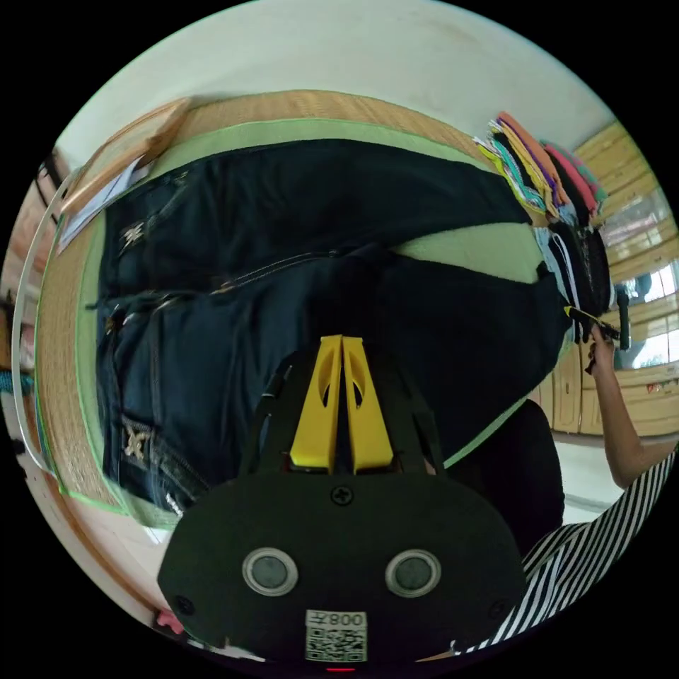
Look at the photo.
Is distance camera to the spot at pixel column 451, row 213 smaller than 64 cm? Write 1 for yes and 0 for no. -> 1
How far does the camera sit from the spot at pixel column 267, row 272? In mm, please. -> 219 mm
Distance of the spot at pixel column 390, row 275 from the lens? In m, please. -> 0.254 m
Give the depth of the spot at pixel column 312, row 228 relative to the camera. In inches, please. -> 9.8 in
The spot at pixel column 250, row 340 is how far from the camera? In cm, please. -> 20.2 cm
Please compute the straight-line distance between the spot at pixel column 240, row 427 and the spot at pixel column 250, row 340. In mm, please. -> 97 mm
